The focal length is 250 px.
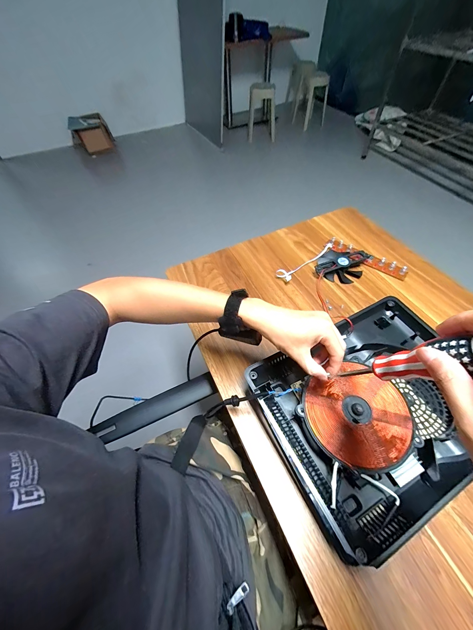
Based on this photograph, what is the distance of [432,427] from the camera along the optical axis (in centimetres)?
39.0

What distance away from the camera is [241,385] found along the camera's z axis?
0.454 m

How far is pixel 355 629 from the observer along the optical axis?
0.951 feet

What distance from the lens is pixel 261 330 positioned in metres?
0.347

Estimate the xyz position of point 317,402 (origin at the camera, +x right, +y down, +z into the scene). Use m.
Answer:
(0.125, 0.135, 0.383)

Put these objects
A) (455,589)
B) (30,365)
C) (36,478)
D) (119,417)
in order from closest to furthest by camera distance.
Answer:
(36,478)
(30,365)
(455,589)
(119,417)

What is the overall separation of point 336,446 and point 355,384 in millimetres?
100

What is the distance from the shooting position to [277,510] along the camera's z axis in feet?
1.207

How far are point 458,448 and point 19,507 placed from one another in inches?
20.56

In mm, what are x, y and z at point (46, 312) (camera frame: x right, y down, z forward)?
(-234, -3, 305)

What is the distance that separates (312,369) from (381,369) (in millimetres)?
105

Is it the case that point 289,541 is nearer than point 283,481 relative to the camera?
Yes

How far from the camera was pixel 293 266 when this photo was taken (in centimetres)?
62.6

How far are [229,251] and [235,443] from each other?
466mm

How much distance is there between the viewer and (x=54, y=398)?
30.8cm

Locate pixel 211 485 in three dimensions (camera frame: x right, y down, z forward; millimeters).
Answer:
(-46, 317, 460)

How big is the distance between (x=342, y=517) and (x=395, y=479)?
3.50 inches

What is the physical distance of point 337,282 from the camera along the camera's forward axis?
59.4cm

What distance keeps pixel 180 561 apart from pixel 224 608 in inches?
4.41

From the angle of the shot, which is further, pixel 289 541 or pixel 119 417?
pixel 119 417

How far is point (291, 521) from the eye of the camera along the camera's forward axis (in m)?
0.355

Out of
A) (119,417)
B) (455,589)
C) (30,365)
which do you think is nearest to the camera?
(30,365)
